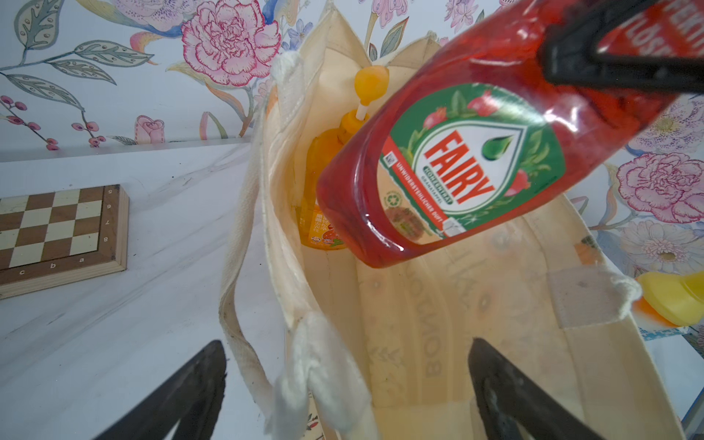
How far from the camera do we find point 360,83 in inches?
8.44

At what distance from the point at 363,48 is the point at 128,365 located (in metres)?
0.41

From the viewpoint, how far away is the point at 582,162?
0.348ft

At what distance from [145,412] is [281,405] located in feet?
0.12

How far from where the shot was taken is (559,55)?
0.09m

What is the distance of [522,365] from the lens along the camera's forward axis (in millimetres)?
198

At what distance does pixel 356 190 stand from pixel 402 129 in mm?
40

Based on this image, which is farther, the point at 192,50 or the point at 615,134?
the point at 192,50

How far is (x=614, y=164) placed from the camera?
58.0 centimetres

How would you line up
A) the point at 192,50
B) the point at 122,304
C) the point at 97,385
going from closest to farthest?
1. the point at 97,385
2. the point at 122,304
3. the point at 192,50

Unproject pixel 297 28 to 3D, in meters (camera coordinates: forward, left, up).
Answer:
(0.436, 0.090, 0.308)

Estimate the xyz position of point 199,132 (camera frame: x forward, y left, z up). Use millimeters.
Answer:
(500, 302, 155)

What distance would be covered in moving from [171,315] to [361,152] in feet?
1.10

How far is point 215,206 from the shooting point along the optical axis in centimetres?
41.7

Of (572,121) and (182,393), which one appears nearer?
(182,393)

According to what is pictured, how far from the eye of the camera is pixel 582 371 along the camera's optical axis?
16.9 centimetres

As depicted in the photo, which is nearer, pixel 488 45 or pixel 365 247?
pixel 488 45

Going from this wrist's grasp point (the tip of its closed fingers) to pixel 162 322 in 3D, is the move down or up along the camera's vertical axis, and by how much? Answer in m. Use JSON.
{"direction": "down", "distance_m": 0.078}

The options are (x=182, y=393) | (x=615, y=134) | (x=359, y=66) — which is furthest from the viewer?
(x=359, y=66)

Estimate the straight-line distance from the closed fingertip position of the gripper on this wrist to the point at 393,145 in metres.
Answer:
0.09

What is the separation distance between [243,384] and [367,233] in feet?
0.88

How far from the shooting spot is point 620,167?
57.2cm

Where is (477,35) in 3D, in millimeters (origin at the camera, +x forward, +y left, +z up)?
(102, -53, 69)

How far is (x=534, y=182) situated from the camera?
11.6 cm

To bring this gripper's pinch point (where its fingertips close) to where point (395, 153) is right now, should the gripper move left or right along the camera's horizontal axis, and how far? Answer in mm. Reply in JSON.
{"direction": "right", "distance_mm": 24}

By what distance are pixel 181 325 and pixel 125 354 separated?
0.06m

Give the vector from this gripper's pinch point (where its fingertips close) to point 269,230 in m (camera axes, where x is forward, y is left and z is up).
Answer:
(0.015, 0.035, 0.044)
